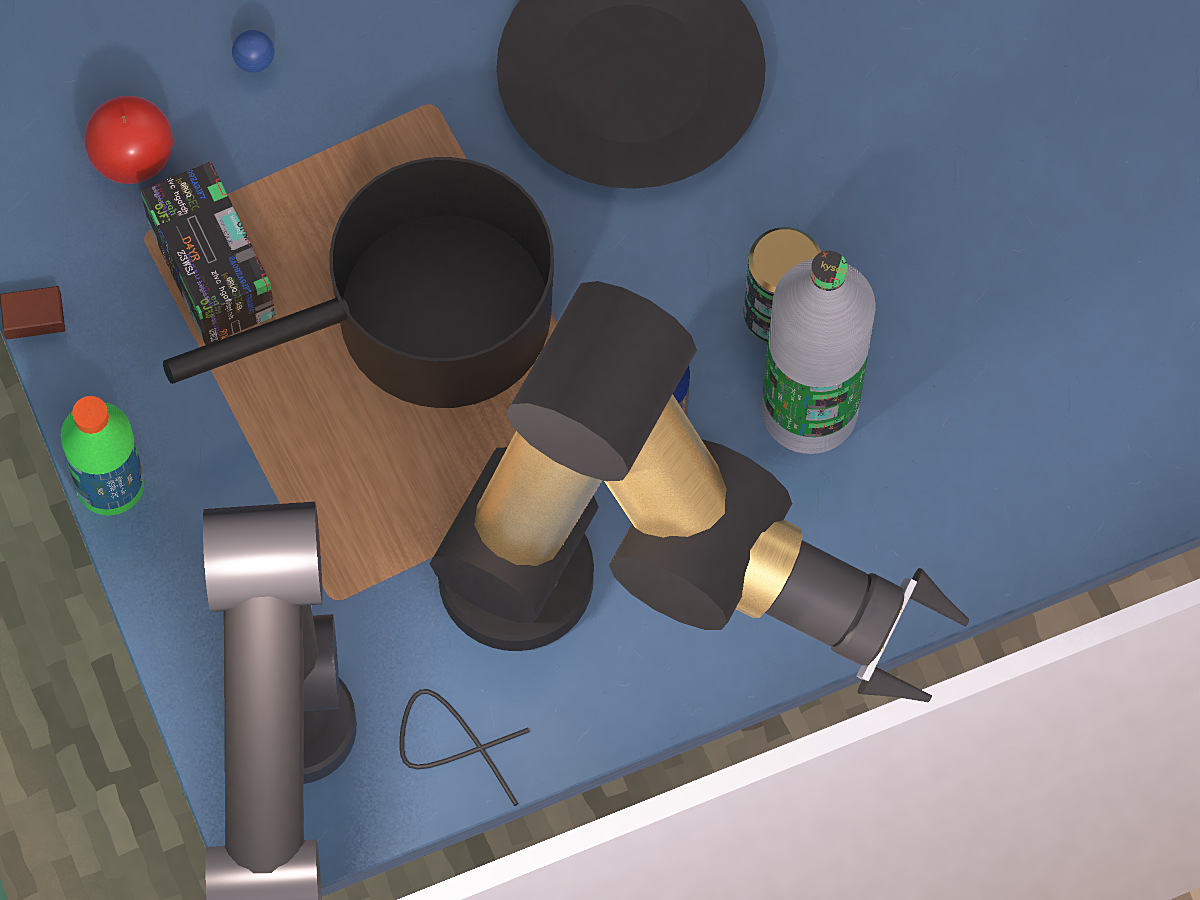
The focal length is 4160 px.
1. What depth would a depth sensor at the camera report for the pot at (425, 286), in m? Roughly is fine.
3.8 meters
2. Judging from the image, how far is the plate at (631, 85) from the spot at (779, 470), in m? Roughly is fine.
0.4 meters
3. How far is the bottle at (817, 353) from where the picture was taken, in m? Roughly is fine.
3.5 meters
